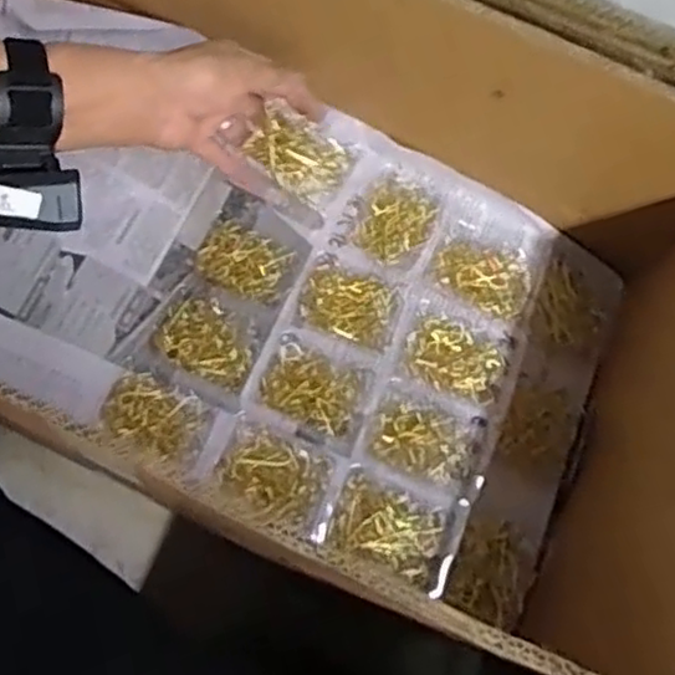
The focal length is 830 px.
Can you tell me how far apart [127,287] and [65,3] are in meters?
0.230

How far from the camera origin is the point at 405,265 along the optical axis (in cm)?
64.6

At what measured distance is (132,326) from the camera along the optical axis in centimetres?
59.8

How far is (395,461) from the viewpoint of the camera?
61.0 cm

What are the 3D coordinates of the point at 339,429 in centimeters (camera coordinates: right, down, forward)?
(0.0, 6.4, 60.7)

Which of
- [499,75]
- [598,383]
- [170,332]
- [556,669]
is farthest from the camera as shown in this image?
[598,383]

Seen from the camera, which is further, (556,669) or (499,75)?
(499,75)

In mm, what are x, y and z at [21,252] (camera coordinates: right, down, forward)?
(-231, -60, 581)

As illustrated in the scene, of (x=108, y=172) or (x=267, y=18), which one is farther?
(x=108, y=172)

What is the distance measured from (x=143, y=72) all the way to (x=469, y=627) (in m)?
0.321

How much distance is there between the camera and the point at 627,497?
0.609 metres

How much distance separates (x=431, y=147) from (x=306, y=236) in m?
0.121

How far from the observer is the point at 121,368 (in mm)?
585

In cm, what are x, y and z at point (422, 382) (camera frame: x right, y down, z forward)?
(6.0, 3.1, 63.4)

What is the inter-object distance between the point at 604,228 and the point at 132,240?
358 millimetres

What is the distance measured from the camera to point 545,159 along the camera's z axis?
60.8cm

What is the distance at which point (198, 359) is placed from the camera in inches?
23.45

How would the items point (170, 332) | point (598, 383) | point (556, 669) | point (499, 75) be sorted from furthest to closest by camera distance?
point (598, 383), point (170, 332), point (499, 75), point (556, 669)

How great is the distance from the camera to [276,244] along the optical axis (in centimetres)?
62.8

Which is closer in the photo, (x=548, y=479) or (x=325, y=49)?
(x=325, y=49)

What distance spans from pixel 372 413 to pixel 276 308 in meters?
0.102

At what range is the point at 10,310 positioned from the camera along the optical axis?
57.3 centimetres

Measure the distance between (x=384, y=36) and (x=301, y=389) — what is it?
25.1 cm
